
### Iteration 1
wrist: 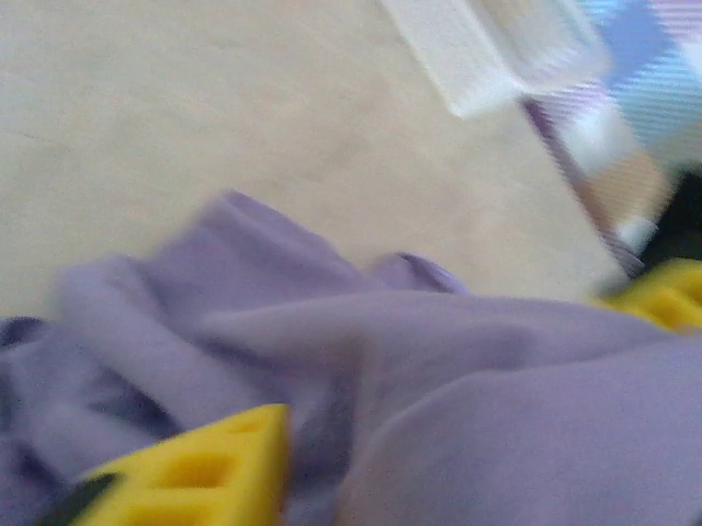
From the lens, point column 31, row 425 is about 22.6cm away.

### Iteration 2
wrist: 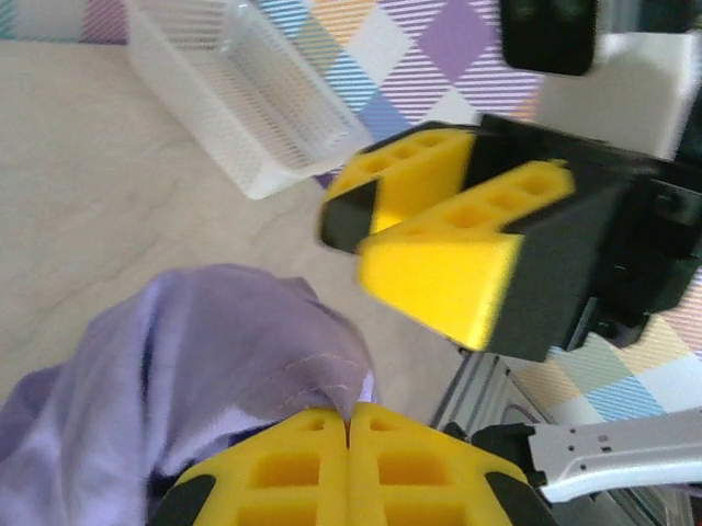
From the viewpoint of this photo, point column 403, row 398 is 57.9cm away.

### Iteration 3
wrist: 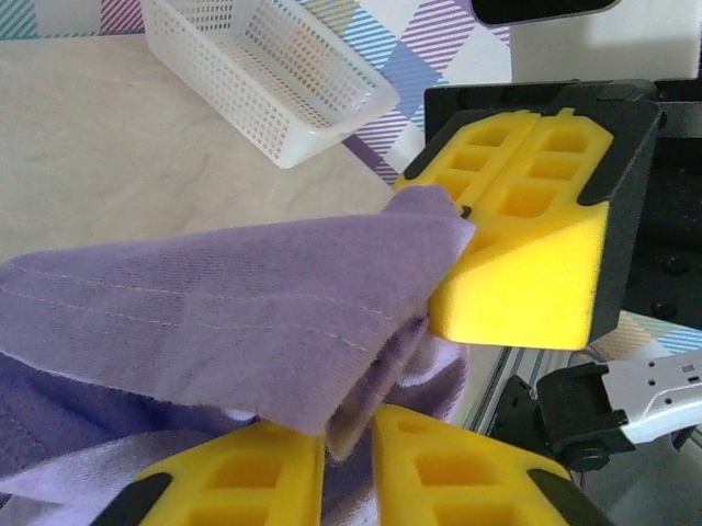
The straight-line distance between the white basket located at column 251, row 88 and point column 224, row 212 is 15.5cm.

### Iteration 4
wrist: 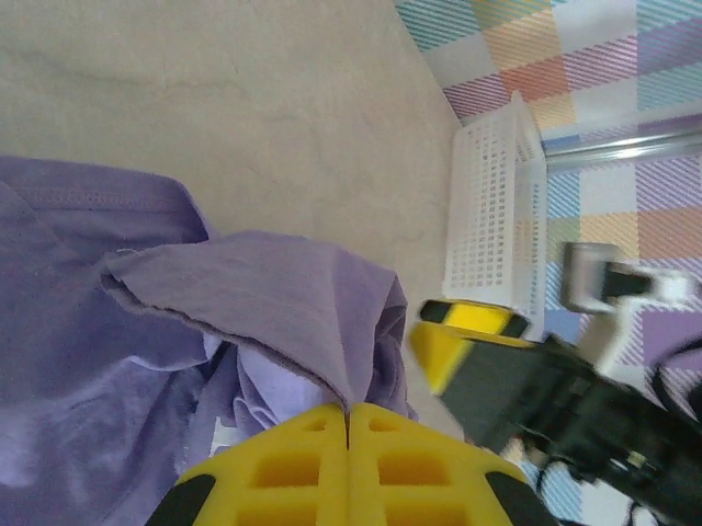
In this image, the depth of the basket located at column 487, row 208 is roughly 60.0cm.

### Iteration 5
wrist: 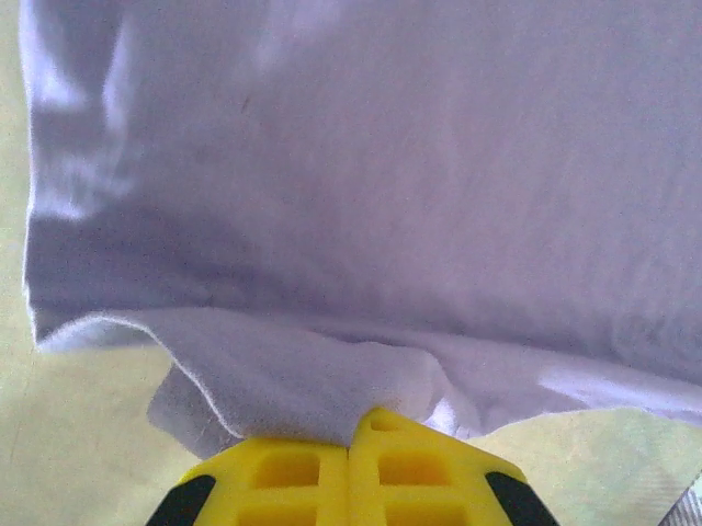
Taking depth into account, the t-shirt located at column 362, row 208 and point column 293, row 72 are 6.4cm apart.
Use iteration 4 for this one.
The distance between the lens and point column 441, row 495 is 5.8cm.
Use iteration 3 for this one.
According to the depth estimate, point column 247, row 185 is 55.6cm from the camera.
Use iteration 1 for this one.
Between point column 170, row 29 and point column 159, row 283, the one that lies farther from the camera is point column 170, row 29.
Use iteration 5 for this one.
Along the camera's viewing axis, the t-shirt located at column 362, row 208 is 19.6cm out.
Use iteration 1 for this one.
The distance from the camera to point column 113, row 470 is 6.5cm.
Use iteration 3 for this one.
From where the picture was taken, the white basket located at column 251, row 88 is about 52.1cm away.
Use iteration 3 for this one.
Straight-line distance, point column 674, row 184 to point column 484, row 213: 7.0cm.
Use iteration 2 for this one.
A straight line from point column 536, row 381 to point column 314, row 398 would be 76.8cm long.
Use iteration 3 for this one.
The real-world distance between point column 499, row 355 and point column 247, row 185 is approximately 41.3cm.
